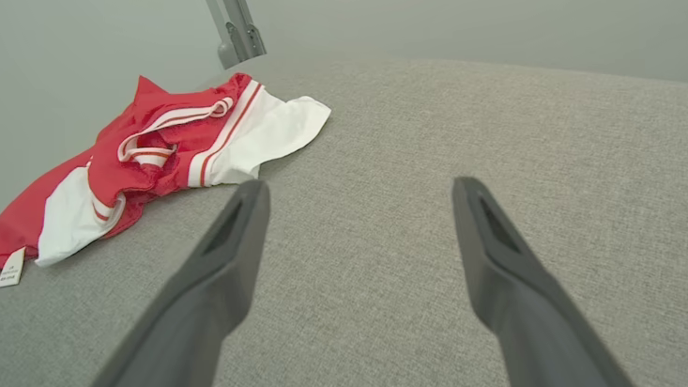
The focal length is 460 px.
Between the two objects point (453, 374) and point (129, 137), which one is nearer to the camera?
point (453, 374)

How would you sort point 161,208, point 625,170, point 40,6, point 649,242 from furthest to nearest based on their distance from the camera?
1. point 40,6
2. point 161,208
3. point 625,170
4. point 649,242

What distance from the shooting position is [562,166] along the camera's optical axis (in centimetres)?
32.6

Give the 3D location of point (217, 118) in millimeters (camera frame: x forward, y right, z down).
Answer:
(455, -125, -74)

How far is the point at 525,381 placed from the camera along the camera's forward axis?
0.073 metres

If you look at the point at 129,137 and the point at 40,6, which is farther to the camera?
the point at 40,6

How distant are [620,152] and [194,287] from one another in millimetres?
334

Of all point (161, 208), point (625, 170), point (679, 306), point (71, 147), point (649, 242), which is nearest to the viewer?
point (679, 306)

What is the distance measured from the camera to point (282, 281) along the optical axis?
0.310 metres

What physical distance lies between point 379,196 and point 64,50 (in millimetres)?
715

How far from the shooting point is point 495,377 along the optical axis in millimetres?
234

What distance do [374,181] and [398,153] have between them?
0.037 metres

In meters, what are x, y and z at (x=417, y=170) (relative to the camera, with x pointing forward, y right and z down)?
(0.357, 0.057, -0.018)

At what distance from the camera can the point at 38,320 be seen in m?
0.353

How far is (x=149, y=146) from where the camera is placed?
1.419 feet

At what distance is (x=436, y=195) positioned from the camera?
331 mm

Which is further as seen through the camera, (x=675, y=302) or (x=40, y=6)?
(x=40, y=6)

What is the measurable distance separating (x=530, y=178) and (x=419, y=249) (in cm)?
9.8

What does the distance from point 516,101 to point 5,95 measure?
77.1 centimetres

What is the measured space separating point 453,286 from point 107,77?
81.5 centimetres

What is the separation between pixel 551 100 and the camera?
398mm

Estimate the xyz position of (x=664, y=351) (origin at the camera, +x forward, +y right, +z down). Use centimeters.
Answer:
(22.2, 15.2, 7.5)

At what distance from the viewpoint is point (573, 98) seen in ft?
1.306
